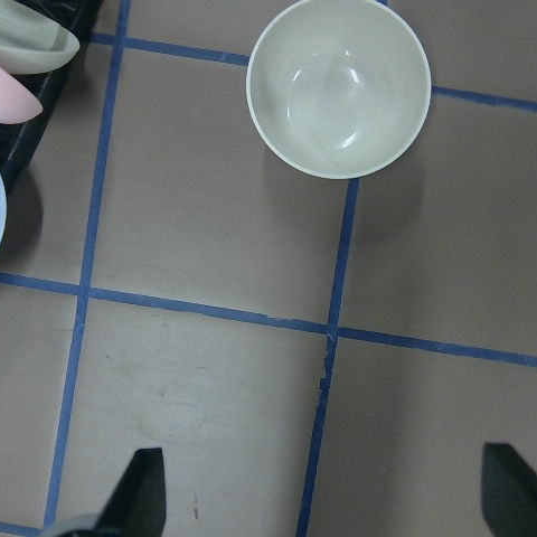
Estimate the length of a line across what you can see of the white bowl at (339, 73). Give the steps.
Actual size ~ 15.0 cm
Edge pixels: (246, 89), (430, 89)
Size in pixels = 430 - 246 = 184 px
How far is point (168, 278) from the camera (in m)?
0.498
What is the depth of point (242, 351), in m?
0.500
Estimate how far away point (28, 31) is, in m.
0.464
